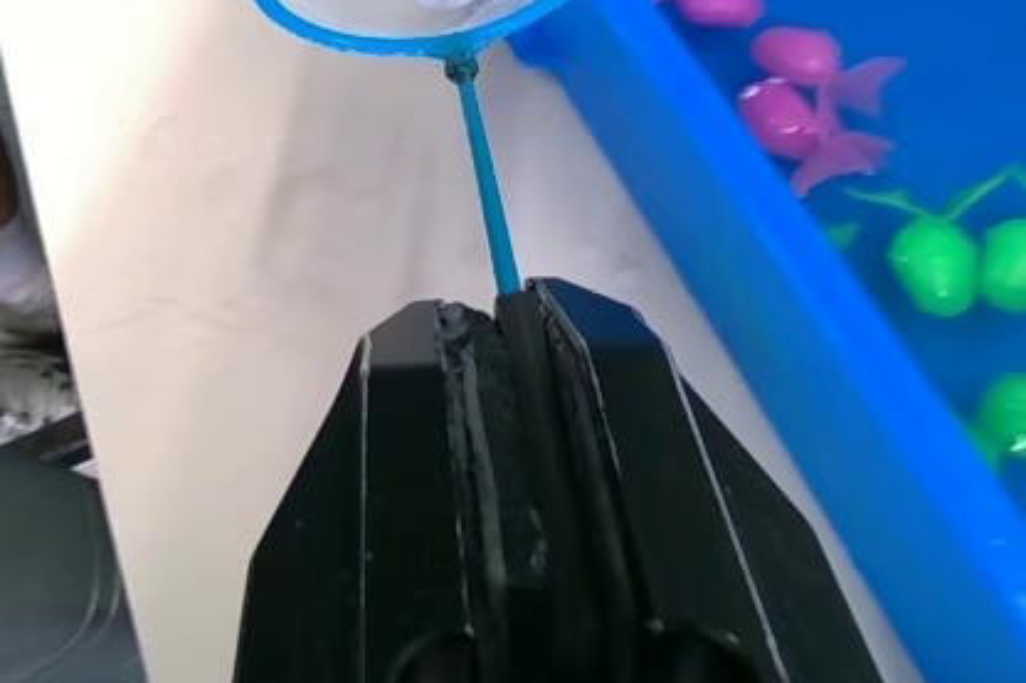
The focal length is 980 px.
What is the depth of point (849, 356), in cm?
15.5
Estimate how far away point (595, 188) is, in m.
0.263
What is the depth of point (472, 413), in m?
0.073
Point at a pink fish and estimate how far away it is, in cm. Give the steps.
Location: (797, 131)
Edge pixels: (740, 91), (851, 174)
Apparent size = √((851 - 740)² + (174 - 91)²) = 139 px
Real size ≈ 3.4 cm
Depth = focal length · real size / apparent size = 980 · 3.4 / 139 = 24.0 cm
